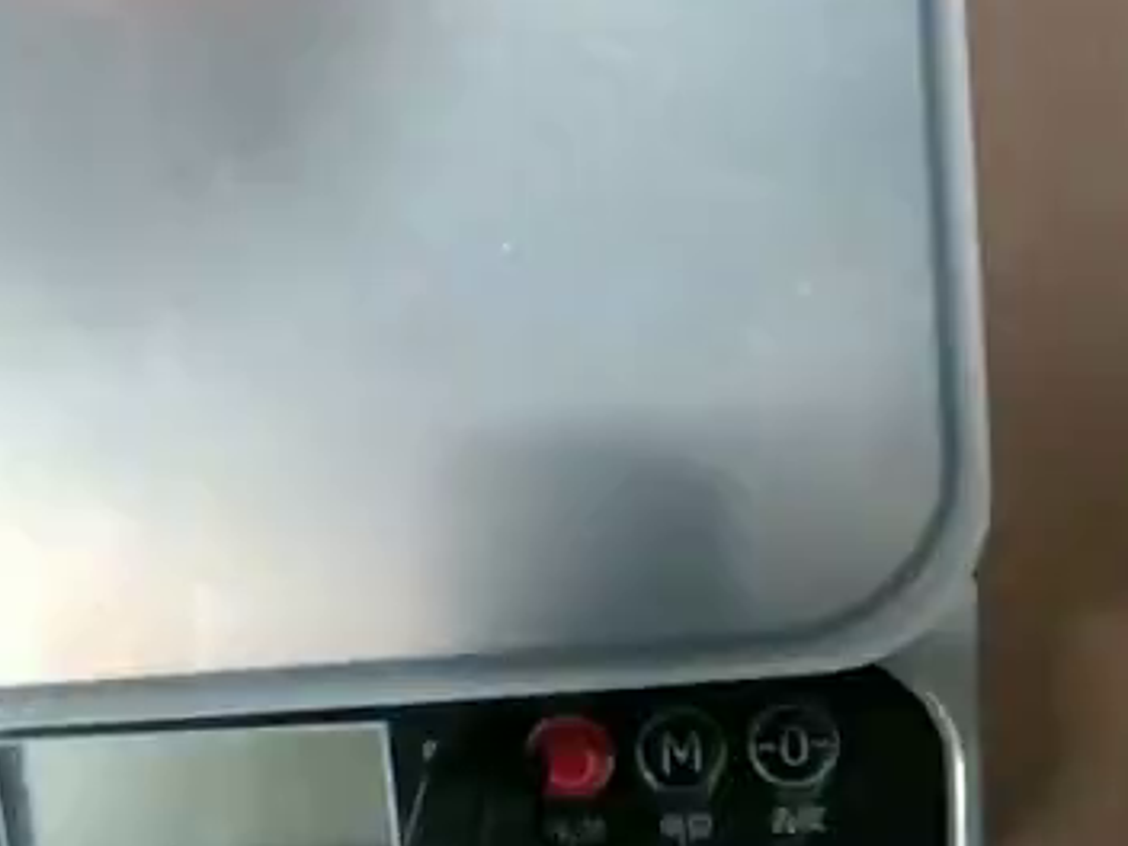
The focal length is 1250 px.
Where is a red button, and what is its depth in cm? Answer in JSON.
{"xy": [572, 761], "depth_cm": 16.1}
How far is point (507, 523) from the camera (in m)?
0.142
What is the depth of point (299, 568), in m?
0.144
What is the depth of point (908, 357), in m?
0.138
